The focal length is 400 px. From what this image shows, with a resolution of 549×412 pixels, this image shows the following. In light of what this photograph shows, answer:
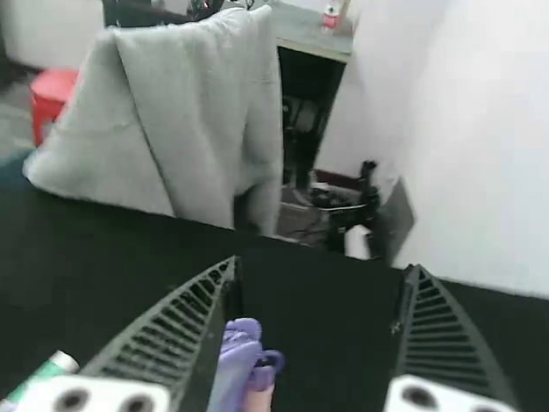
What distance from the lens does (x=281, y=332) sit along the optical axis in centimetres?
47.3

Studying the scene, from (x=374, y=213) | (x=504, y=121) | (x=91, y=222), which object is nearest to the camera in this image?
(x=91, y=222)

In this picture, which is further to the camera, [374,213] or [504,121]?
[374,213]

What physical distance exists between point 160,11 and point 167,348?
139.8 cm

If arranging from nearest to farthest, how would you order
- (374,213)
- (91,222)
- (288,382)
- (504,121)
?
(288,382) → (91,222) → (504,121) → (374,213)

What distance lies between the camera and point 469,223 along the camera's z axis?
94.2 cm

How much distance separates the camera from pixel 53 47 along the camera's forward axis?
217.5 cm

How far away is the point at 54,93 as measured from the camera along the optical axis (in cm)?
147.9

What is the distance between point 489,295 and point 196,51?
1.797ft

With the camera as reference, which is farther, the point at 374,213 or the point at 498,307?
the point at 374,213

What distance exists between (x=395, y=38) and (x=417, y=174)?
59.5 cm

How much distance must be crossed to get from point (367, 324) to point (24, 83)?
2.440 m

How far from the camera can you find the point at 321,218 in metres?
1.703

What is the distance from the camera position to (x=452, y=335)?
96 millimetres

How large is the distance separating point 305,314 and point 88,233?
1.019 ft

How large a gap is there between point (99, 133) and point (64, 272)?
195 mm

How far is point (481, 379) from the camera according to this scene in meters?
0.085

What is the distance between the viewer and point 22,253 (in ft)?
1.636

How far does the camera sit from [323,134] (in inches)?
74.22

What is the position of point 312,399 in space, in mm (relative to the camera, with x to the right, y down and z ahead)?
(40, 203, 423)

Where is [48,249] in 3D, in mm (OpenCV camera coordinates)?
(-289, 56, 510)

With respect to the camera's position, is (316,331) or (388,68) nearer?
(316,331)

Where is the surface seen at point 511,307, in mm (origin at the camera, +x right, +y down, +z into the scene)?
(325, 138, 552)
